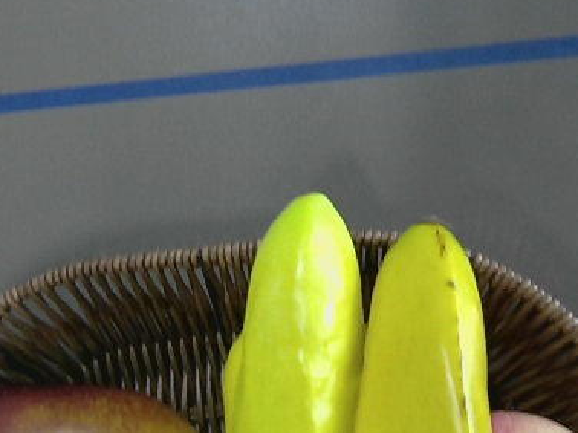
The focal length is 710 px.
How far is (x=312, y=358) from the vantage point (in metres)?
0.219

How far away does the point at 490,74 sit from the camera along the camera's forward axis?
1.062ft

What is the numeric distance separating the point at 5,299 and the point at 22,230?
0.195 feet

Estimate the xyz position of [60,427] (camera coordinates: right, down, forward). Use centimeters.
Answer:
(-8.5, 7.8, 26.6)

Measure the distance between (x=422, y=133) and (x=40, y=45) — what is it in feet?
0.652

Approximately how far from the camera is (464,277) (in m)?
0.229

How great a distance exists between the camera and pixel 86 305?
306mm

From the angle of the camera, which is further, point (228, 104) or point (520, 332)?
point (228, 104)

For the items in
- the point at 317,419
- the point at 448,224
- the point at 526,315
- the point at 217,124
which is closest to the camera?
the point at 317,419

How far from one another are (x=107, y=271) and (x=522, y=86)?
0.202 m

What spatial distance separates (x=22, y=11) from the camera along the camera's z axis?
36.6 cm

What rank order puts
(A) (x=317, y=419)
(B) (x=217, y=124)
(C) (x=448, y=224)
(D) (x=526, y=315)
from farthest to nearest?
(B) (x=217, y=124)
(C) (x=448, y=224)
(D) (x=526, y=315)
(A) (x=317, y=419)

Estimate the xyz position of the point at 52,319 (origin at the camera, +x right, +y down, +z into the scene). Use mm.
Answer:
(-101, 44, 307)

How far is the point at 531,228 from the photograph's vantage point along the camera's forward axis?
1.016ft

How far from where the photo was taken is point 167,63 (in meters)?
0.349

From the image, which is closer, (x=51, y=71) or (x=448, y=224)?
(x=448, y=224)

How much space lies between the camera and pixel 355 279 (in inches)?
9.38

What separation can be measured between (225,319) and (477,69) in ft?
0.533

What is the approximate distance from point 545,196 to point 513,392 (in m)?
0.087

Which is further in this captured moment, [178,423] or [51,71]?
[51,71]

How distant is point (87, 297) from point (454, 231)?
16.3 centimetres

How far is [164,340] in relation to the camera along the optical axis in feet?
1.051

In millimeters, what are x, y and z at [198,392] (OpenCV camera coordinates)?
(-40, 78, 316)
